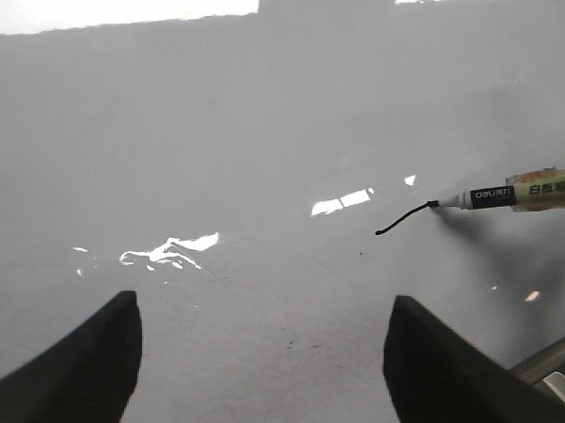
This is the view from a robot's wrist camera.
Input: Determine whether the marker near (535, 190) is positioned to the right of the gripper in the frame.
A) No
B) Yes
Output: B
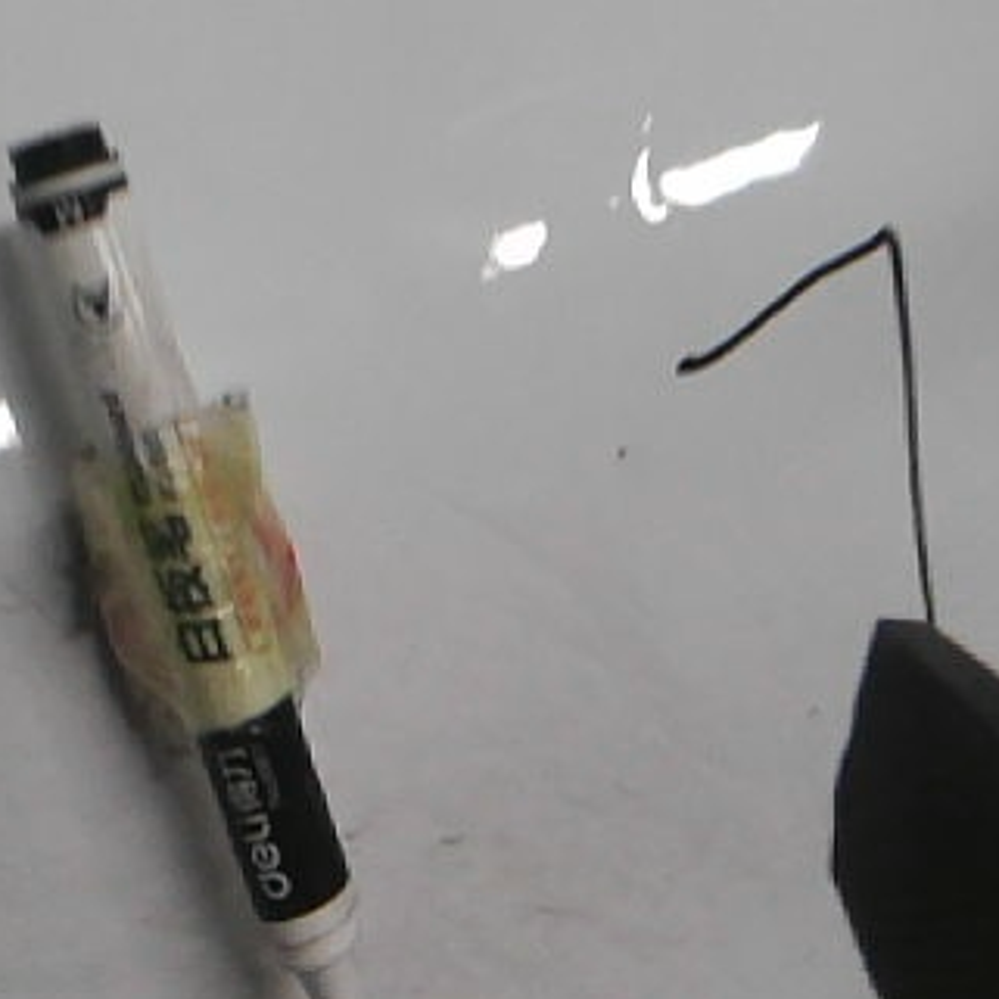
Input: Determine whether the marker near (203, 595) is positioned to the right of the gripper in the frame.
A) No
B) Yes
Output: A
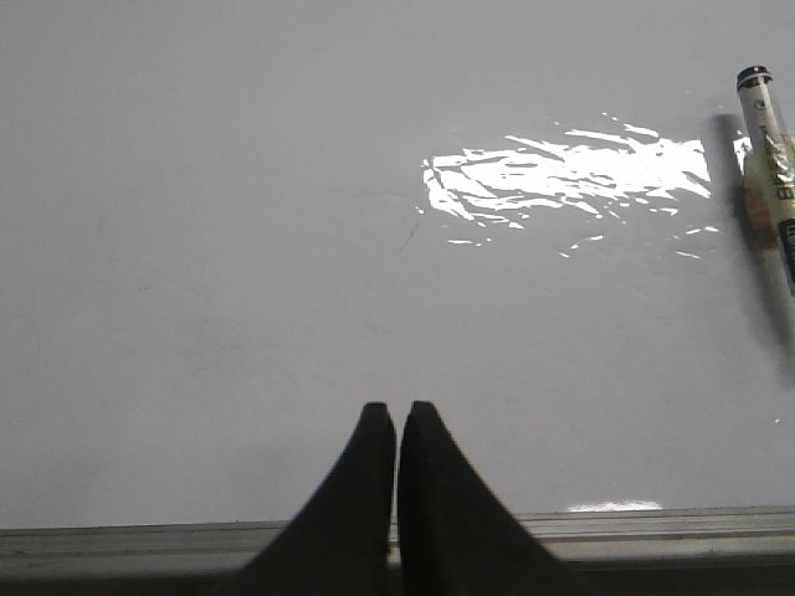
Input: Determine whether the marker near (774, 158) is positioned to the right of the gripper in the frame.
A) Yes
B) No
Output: A
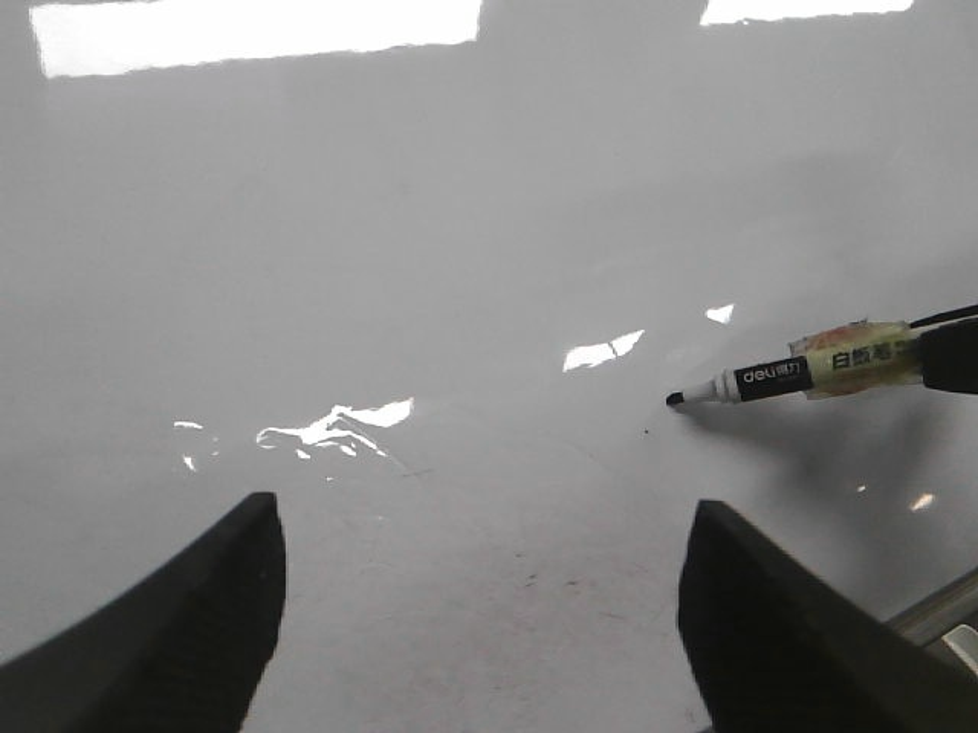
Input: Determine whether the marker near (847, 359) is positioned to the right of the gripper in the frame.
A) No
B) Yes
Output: B
